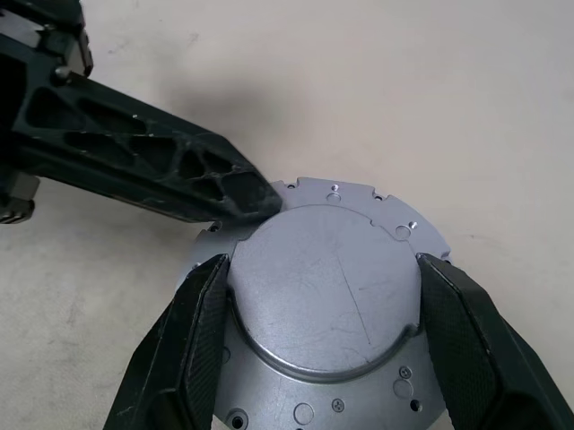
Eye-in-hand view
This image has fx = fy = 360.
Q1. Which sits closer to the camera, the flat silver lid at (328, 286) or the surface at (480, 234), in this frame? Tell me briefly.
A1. Going with the flat silver lid at (328, 286).

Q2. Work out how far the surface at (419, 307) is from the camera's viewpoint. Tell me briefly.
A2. Approximately 0.092 m.

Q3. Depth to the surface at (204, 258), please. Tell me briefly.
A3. Roughly 0.103 m from the viewpoint.

